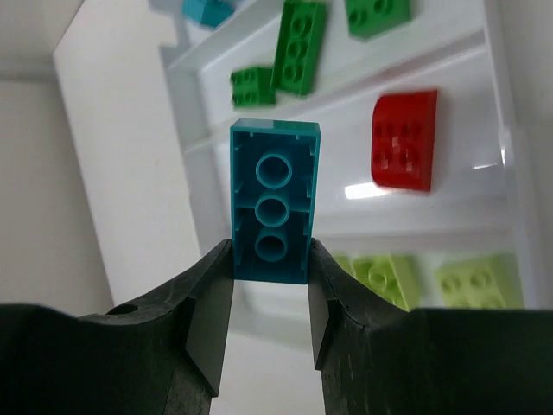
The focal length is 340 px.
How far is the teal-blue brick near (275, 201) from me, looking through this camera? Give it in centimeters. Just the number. 13.3
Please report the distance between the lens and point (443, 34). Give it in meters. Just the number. 0.192
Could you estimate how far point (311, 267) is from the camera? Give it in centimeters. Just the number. 12.4
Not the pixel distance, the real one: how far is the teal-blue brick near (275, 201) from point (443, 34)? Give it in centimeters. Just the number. 14.8
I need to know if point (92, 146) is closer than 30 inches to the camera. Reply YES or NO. YES
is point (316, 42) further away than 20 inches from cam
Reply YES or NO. NO
